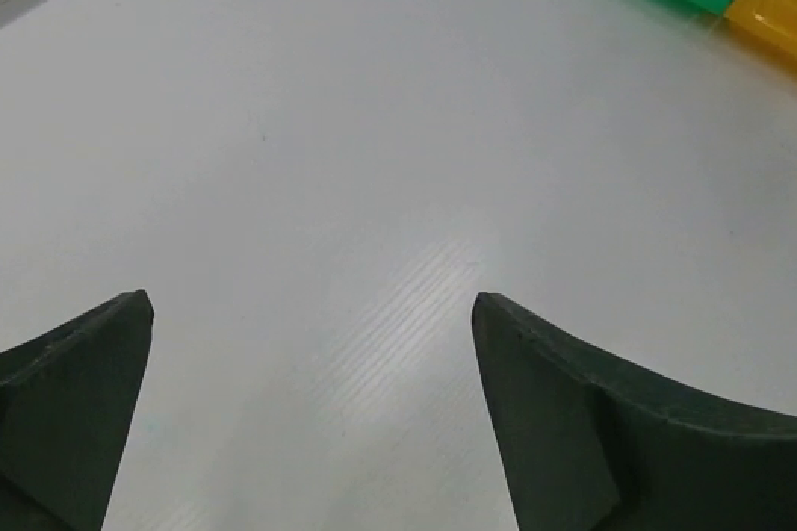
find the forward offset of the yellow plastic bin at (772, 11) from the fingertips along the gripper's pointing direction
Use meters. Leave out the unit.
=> 0.303
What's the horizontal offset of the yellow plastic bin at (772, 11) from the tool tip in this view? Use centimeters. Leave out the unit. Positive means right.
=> +31.6
